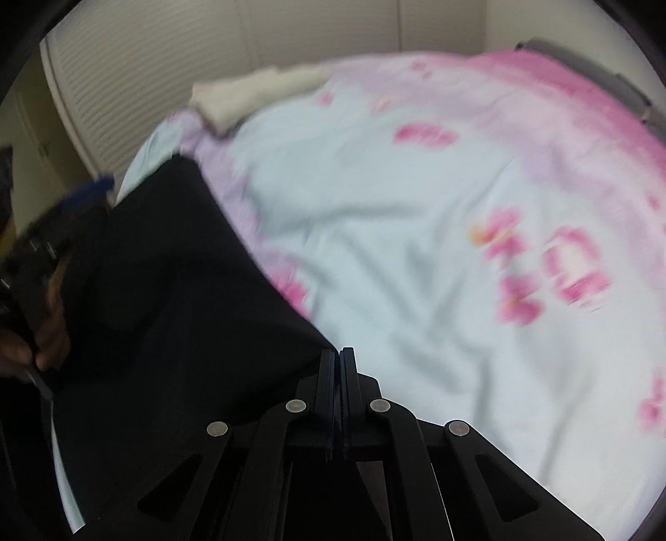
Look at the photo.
1. Of the two, the point at [396, 156] and the point at [481, 268], which one is farther back?
The point at [396, 156]
2. The point at [434, 314] is it farther from camera than the point at [263, 165]? (yes/no)
No
3. What is the depth value of the point at [163, 189]? Round it.
9 inches
4. I want to know how far the point at [517, 308] is from the camera. Round it.
5 inches
